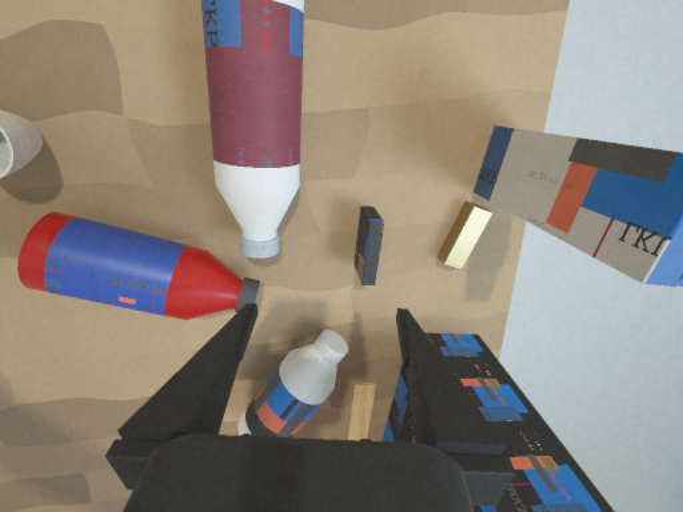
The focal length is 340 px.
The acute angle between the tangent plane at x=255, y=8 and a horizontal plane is 7 deg.
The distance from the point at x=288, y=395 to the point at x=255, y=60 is 26.3 centimeters.
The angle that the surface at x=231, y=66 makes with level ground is 21 deg.
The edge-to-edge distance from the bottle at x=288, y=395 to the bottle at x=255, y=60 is 9.3 centimeters.
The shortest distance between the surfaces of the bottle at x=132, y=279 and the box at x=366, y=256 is 8.3 centimeters.
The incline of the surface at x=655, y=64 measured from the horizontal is 0 deg.
